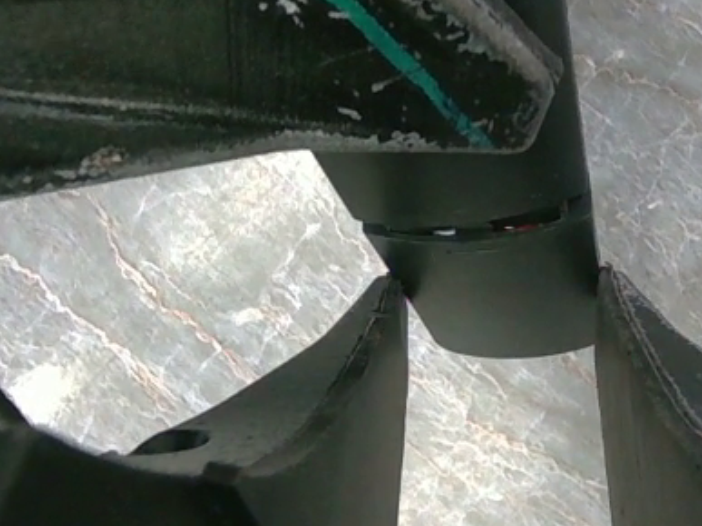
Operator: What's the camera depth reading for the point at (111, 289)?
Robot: The point at (111, 289) lies at roughly 28.1cm from the camera.
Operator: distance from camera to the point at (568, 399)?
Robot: The distance from the camera to the point at (568, 399) is 24.2cm.
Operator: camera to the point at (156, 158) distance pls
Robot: The range from the camera to the point at (156, 158) is 8.6cm.
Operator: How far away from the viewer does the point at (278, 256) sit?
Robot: Seen from the camera, the point at (278, 256) lies at a depth of 26.2cm.
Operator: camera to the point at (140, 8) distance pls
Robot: Seen from the camera, the point at (140, 8) lies at a depth of 7.5cm.
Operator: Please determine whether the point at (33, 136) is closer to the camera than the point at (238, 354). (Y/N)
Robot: Y
